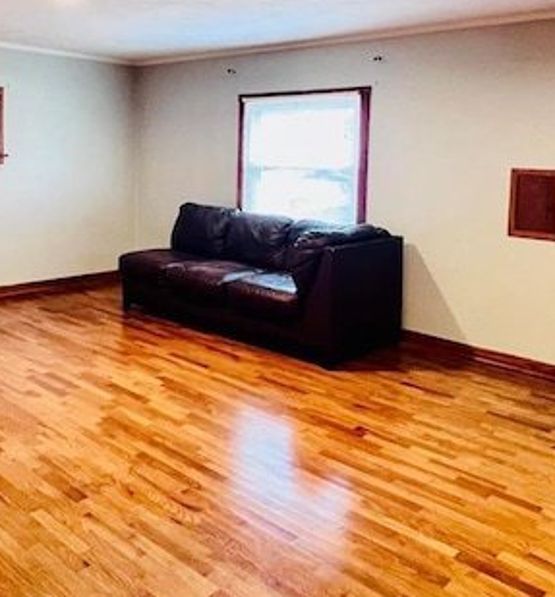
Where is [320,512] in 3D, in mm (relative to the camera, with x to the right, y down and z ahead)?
(170, 887, 3016)

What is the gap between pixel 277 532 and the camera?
2.84 metres

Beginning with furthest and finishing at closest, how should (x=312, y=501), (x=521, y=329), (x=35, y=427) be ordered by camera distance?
1. (x=521, y=329)
2. (x=35, y=427)
3. (x=312, y=501)

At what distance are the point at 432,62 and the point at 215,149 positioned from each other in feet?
7.94

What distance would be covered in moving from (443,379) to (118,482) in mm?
2520

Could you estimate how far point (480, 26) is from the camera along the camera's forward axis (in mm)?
5253

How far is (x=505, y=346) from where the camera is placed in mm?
5283

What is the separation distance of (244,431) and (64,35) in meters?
4.02

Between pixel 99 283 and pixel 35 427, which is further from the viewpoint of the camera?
pixel 99 283

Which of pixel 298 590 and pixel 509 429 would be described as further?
pixel 509 429

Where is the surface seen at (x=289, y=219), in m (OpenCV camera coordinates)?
(0.08, -0.63, 6.17)

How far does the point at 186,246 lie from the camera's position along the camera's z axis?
6911mm

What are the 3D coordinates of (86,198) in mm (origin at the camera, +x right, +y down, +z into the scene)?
(-1988, -1015, 7705)

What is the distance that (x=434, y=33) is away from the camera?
550cm

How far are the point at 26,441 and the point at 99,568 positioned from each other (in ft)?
4.25

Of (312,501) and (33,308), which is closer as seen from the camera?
(312,501)

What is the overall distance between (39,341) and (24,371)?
0.81m

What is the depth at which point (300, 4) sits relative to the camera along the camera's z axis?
15.8ft

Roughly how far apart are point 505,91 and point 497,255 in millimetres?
1082

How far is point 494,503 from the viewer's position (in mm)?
3162

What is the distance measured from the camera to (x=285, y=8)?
16.2 feet

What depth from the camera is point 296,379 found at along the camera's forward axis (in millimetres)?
4877

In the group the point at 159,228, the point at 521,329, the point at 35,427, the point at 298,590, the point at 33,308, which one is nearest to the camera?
the point at 298,590
